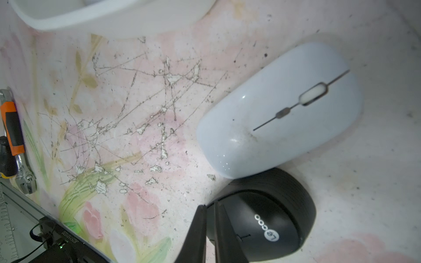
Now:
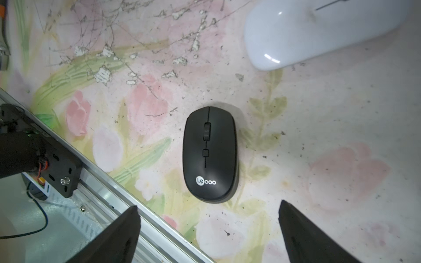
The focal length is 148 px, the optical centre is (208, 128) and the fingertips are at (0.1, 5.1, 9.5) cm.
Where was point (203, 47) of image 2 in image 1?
[170, 154]
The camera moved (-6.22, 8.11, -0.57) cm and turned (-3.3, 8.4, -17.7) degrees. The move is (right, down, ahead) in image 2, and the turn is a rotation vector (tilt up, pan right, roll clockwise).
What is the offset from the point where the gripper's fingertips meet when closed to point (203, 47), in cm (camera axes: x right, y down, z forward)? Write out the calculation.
Match in image 1: (170, 154)
Lens distortion: small, but non-square pixels can throw off triangulation
Estimated depth ≈ 15.8 cm
Right of the camera ≈ -0.5 cm
Down from the camera ≈ -8.1 cm
Offset = (right, down, depth) - fingertips = (-0.5, -8.1, 15.8) - (0.1, 5.1, 9.5) = (-0.6, -13.2, 6.3) cm
Would the fingertips close on that exact spot? no
